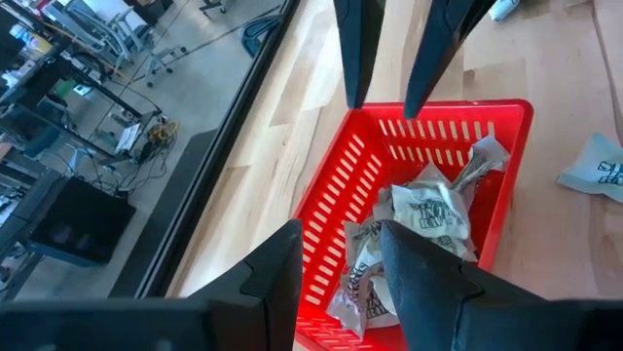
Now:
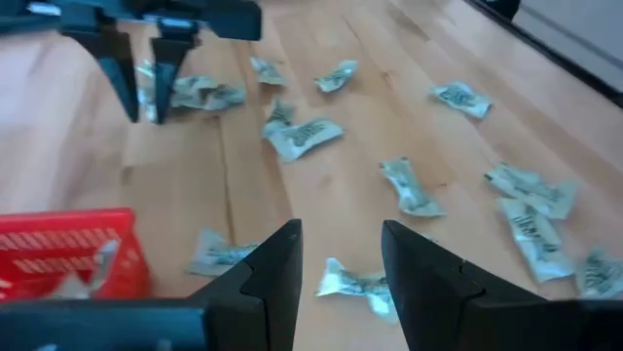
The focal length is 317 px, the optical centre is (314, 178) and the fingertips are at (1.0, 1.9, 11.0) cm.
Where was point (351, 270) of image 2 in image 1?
out of view
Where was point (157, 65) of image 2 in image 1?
out of view
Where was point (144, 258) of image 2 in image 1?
[517, 161]
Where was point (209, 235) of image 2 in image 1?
[603, 146]
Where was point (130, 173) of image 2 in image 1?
[473, 77]
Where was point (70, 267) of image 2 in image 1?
[437, 160]
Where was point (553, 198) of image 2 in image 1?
out of view
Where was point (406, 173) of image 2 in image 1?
out of view
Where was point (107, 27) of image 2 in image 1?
out of view
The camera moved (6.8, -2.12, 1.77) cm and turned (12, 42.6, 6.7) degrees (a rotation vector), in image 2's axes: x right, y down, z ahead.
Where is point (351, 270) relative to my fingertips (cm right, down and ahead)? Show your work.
Same point in image 1: out of view, so can't triangulate
Estimated depth ~ 20.3 cm
Right of the camera = (x - centre x) * depth / focal length = (351 - 314) * 20.3 / 317 = 2.4 cm
Down from the camera = (y - centre y) * depth / focal length = (270 - 178) * 20.3 / 317 = 5.9 cm
Offset = (right, down, depth) - fingertips = (2.4, 5.9, 20.3) - (1.0, 1.9, 11.0) = (1.4, 4.0, 9.3) cm
Between the fingers? no
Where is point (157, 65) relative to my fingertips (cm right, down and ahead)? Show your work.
Same point in image 1: out of view, so can't triangulate
Estimated depth ~ 24.4 cm
Right of the camera ~ -12.2 cm
Down from the camera ~ -8.8 cm
Offset = (right, down, depth) - fingertips = (-12.2, -8.8, 24.4) - (1.0, 1.9, 11.0) = (-13.2, -10.7, 13.4) cm
Between the fingers? no
